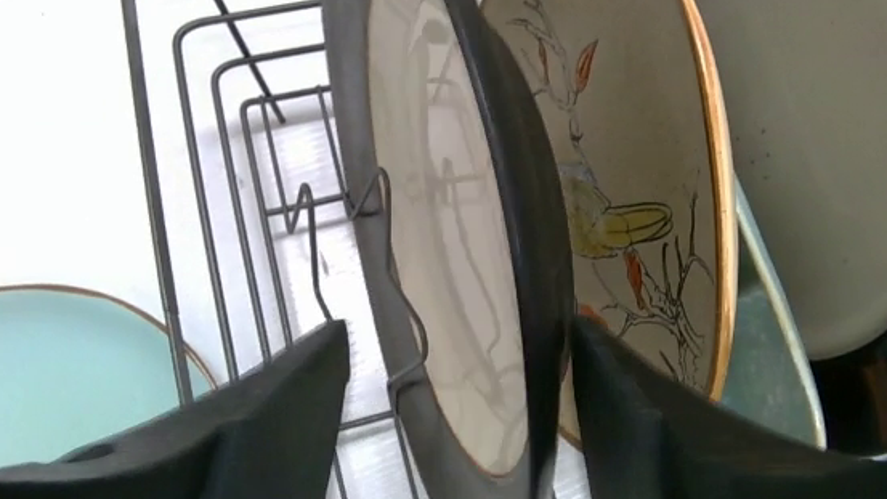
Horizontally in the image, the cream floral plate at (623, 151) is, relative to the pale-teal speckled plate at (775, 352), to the left.
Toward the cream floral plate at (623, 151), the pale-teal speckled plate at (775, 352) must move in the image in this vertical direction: up.
